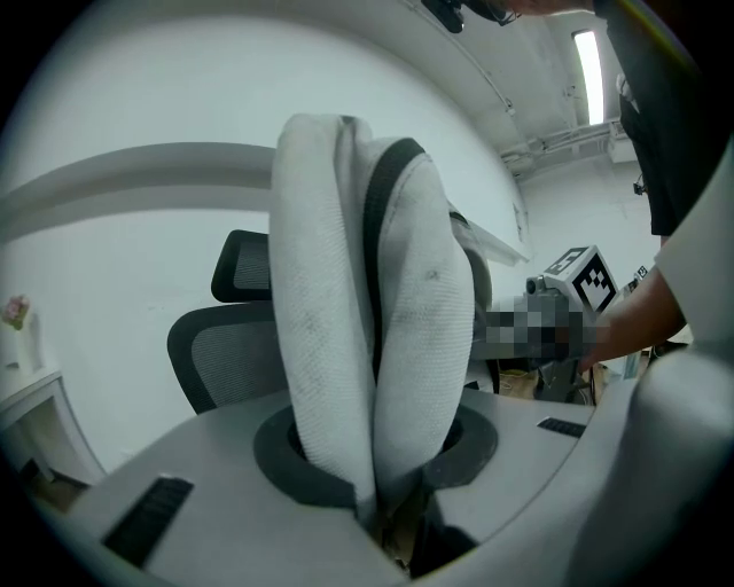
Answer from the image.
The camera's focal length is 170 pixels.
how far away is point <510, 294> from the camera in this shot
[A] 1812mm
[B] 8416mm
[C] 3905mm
[A] 1812mm
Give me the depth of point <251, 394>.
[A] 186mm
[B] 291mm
[B] 291mm
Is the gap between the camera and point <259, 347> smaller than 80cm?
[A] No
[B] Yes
[B] Yes
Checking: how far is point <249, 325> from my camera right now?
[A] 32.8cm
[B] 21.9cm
[A] 32.8cm
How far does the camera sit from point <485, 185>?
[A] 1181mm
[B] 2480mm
[A] 1181mm
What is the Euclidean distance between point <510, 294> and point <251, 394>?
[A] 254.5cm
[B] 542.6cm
[A] 254.5cm
